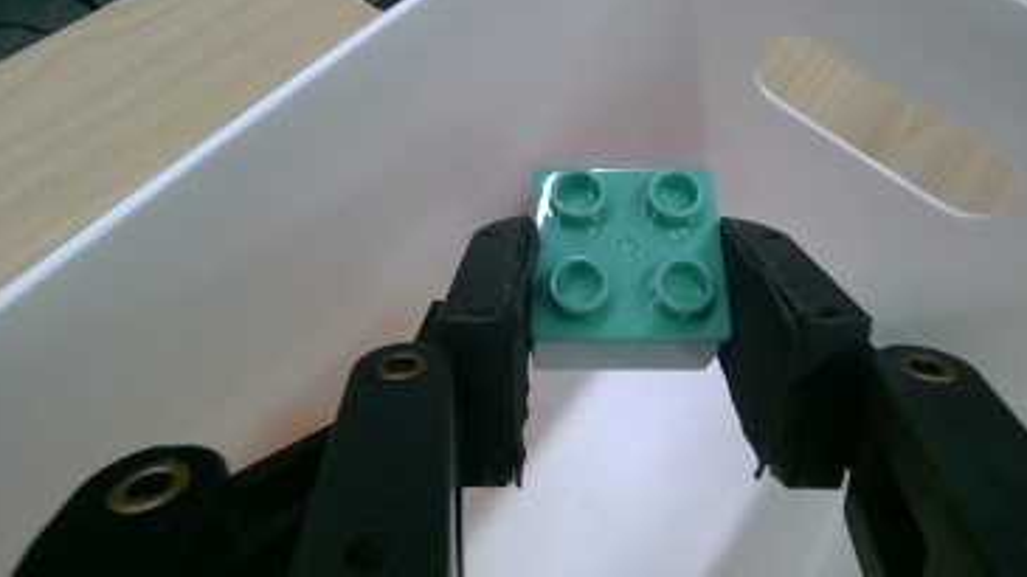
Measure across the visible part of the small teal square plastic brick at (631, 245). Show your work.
Actual span ≈ 3.0 cm
Edge pixels: (631, 170), (631, 367)
Apparent span = 367 - 170 = 197 px
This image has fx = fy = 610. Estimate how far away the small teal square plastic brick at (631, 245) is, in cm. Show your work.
Distance = focal length × actual span / apparent span = 610 × 3.0 / 197 = 9.3 cm
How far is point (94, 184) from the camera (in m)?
0.252
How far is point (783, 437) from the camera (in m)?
0.069
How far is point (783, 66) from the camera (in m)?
0.327
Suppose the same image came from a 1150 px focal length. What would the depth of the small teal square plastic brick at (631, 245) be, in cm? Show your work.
Distance = focal length × actual span / apparent span = 1150 × 3.0 / 197 = 17.5 cm
